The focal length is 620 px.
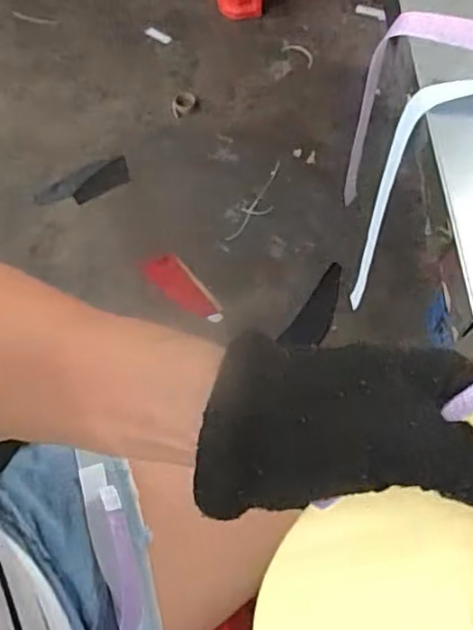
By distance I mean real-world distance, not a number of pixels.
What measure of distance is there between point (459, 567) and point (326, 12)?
1.434 metres

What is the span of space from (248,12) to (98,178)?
0.525 m

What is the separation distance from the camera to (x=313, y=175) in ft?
3.999

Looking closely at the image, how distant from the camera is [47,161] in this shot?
1312 millimetres

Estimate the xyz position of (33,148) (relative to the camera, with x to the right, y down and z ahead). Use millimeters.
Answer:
(-398, -332, 1322)

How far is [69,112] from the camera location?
134.8 centimetres

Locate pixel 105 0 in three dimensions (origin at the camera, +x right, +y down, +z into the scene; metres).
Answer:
(-0.281, -0.706, 1.475)

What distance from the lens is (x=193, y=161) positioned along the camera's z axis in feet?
4.205

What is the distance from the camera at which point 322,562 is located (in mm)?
209

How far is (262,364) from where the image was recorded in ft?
0.671

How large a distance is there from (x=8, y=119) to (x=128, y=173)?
0.925 ft

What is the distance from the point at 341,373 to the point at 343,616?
8.3cm

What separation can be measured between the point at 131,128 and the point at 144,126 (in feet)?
0.087

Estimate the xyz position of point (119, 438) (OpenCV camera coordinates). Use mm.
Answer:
(-44, 50, 247)

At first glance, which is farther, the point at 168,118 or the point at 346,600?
the point at 168,118

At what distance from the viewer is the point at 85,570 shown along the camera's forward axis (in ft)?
1.268

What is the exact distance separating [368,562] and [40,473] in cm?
28.6

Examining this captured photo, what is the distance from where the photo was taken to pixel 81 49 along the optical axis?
1418 millimetres

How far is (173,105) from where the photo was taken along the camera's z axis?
4.297 ft
